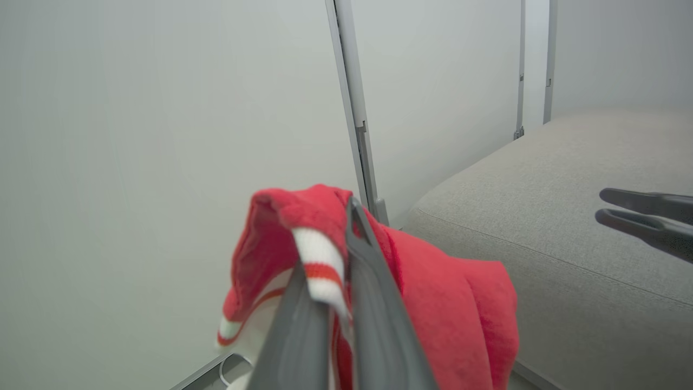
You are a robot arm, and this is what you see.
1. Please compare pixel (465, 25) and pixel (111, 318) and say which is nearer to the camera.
pixel (111, 318)
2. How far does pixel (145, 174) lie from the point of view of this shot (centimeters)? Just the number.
47.6
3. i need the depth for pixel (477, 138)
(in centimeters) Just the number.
120.6
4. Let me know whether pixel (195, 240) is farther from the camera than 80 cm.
no
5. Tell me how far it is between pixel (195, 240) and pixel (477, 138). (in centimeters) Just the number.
117.6
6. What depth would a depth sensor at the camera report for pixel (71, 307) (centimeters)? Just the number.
43.9
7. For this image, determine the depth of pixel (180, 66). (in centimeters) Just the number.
47.8
